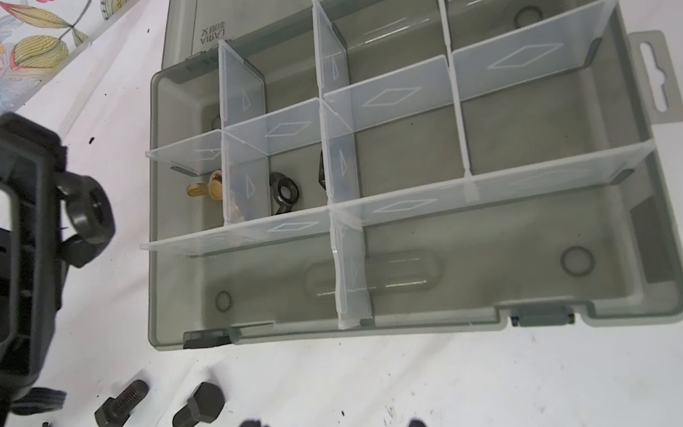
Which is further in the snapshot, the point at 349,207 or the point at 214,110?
the point at 214,110

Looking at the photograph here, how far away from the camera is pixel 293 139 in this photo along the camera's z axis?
0.27 metres

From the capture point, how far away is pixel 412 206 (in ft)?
0.72

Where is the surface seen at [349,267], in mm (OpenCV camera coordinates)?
(4, 30, 220)

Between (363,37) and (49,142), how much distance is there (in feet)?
0.73

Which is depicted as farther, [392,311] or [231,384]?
[231,384]

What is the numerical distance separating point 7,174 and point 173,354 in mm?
237

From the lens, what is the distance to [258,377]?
0.889 feet

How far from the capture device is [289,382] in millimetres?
262

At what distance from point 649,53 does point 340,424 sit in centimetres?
25.3

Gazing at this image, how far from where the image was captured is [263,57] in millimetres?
291

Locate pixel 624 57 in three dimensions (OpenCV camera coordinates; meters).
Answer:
(0.127, -0.065, 0.176)

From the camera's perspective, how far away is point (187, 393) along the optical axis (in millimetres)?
293

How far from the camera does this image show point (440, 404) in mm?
223

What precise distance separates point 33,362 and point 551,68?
0.895 feet

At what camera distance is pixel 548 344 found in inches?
8.21

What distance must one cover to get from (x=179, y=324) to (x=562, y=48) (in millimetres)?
295

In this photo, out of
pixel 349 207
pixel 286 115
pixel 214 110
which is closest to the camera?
pixel 349 207

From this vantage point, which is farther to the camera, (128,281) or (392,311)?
(128,281)

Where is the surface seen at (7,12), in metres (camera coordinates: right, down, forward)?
(-0.360, -0.200, 0.403)

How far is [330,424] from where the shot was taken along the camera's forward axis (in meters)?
0.24

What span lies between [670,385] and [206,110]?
361 mm

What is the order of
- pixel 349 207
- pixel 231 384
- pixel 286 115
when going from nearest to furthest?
pixel 349 207
pixel 286 115
pixel 231 384
